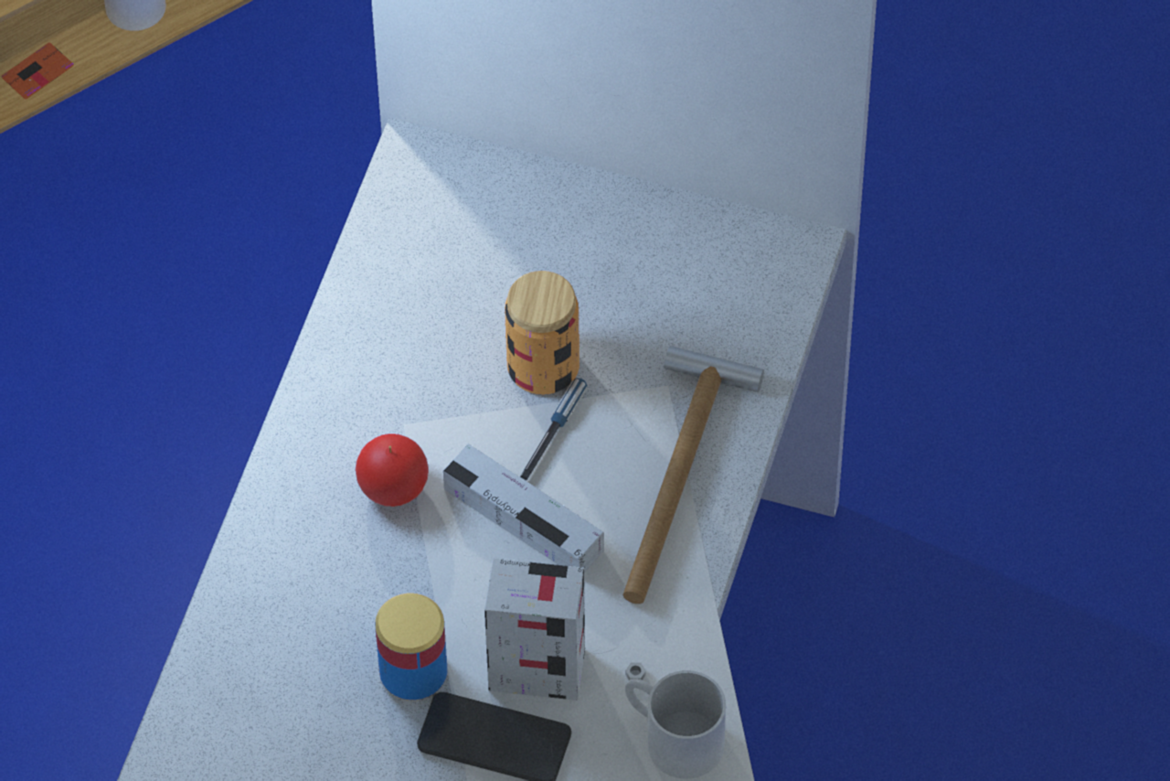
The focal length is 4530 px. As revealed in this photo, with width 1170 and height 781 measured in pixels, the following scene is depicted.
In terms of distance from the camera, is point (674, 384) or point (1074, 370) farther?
point (1074, 370)

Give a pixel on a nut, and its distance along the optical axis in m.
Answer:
(635, 668), 4.903 m

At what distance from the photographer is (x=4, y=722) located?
18.356 feet

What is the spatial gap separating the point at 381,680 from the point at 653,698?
30.7 cm

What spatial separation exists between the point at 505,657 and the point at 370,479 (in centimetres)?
28.1

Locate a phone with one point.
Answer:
(494,738)

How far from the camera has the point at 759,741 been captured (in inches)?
219.39

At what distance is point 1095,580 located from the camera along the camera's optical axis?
5695 millimetres

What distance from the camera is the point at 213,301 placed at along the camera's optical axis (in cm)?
593.6

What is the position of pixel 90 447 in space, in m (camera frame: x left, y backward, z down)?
(0.634, -5.814, 0.073)

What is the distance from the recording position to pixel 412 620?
481.5 centimetres

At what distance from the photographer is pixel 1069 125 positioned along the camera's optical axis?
6.083 m

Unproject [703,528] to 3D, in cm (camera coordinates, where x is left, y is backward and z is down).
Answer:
(-13.1, -500.5, 15.2)

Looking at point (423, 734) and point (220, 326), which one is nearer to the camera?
point (423, 734)

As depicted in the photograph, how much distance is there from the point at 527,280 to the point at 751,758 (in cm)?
83.2

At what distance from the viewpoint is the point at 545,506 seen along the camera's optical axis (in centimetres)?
497.3

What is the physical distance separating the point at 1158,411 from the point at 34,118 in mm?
1555

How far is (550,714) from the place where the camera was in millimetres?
4877
